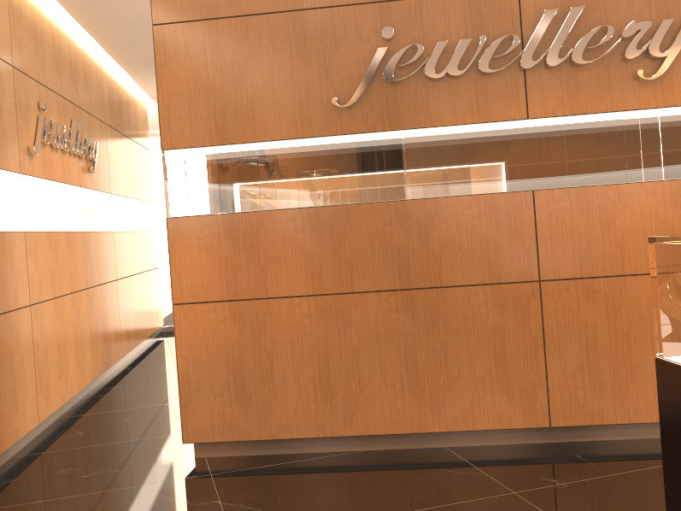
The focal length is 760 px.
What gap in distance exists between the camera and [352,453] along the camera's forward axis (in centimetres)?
446

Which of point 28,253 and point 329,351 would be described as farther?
point 28,253

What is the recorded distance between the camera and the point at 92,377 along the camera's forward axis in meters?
6.83

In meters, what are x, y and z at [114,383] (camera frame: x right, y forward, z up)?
(-2.14, 7.24, -1.21)

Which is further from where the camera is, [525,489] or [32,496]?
[32,496]

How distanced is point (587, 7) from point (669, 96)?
67 cm

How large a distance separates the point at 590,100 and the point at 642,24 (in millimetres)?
484

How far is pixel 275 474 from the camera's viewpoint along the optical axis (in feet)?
13.7

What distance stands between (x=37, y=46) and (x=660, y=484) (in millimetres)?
5185

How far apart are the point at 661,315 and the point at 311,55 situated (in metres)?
2.73

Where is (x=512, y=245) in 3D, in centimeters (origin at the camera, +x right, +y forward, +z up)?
(98, 430, 6)

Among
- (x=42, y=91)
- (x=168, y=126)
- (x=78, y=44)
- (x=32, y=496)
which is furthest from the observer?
(x=78, y=44)

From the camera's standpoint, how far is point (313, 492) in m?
3.85

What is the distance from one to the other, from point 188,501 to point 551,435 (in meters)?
2.05

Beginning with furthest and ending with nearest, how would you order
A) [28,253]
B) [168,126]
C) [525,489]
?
[28,253] > [168,126] > [525,489]

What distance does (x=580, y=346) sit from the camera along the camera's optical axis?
4282 mm

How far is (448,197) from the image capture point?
4323 mm

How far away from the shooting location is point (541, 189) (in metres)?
4.27

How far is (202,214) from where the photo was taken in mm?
4485

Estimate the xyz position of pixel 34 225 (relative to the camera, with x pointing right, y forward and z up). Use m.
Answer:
(-2.22, 5.50, 0.22)

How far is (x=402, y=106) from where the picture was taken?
4327 millimetres

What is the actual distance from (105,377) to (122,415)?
179cm

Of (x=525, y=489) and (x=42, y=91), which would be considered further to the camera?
(x=42, y=91)
